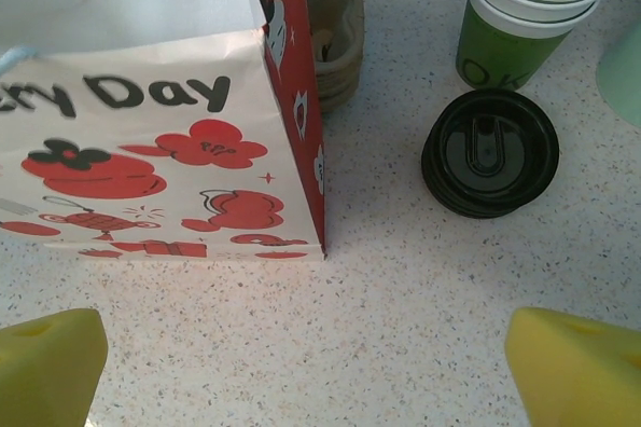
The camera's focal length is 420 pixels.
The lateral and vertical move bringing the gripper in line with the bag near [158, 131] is 5.0 cm to the left and 2.1 cm up.
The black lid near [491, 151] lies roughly 27.4 cm from the fingertips.
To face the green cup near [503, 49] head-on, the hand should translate 15.2 cm to the right and 1.6 cm up.
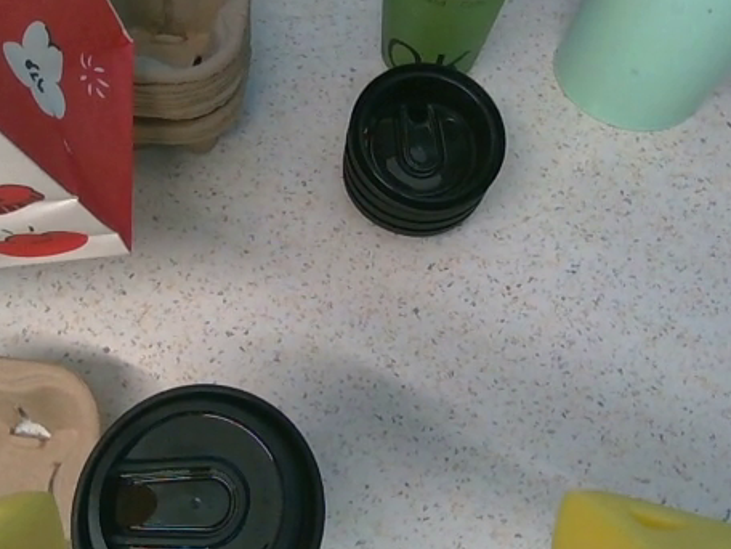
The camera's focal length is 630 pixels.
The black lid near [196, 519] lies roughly 13.2 cm from the fingertips.
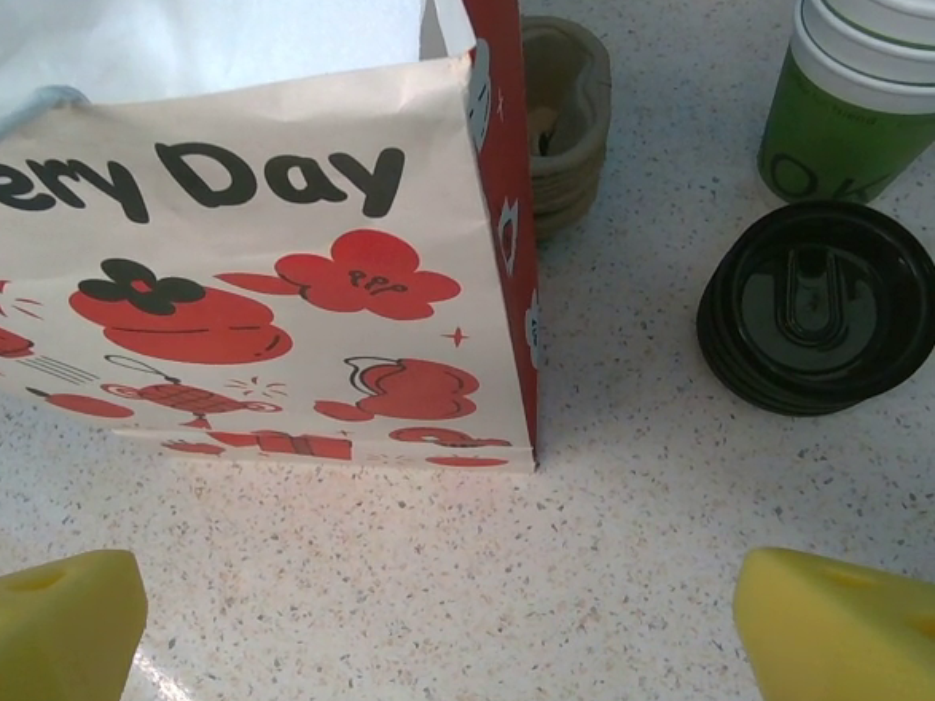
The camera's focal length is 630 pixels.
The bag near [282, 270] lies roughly 7.5 cm from the fingertips.
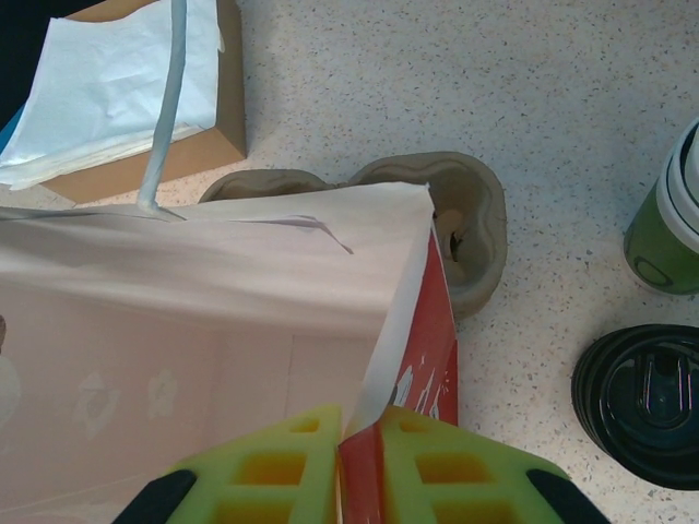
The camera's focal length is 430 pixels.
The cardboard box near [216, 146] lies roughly 36.9 cm from the fingertips.
